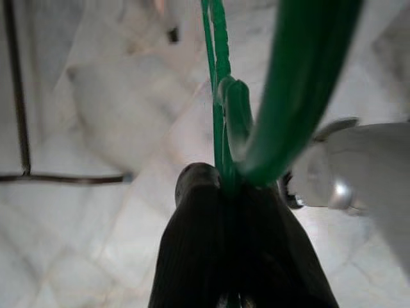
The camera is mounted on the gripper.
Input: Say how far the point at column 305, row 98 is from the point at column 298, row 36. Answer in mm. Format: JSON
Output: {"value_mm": 18}
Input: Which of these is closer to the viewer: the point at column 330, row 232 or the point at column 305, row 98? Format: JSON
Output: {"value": "point at column 305, row 98"}
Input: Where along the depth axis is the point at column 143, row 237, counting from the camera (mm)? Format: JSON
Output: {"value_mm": 736}
